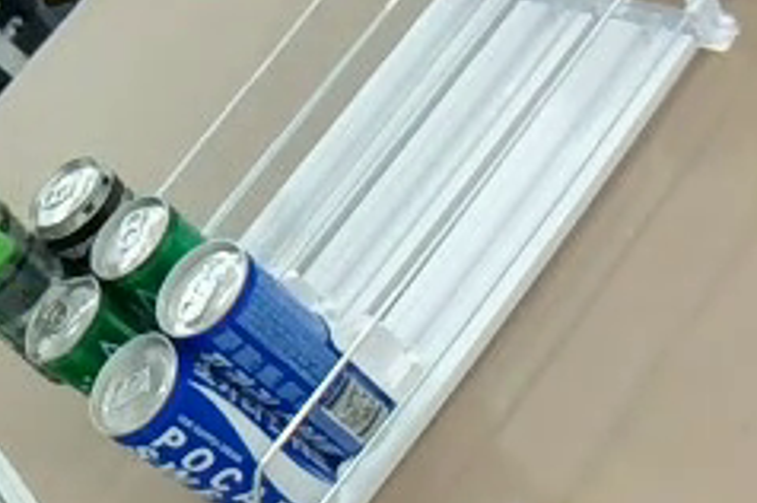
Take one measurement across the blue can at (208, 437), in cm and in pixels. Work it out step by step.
Physical size ~ 4.2 cm
Edges: (182, 478), (231, 404)
Size in pixels = sqrt((231 - 182)**2 + (478 - 404)**2) = 89 px
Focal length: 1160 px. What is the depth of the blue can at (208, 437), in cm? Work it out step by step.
Distance = focal length * physical size / size in pixels = 1160 * 4.2 / 89 = 54.7 cm
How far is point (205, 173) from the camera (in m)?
0.844
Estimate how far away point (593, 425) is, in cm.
52.3
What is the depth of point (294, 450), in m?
0.554
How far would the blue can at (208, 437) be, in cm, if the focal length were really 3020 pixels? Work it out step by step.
Distance = focal length * physical size / size in pixels = 3020 * 4.2 / 89 = 142.5 cm
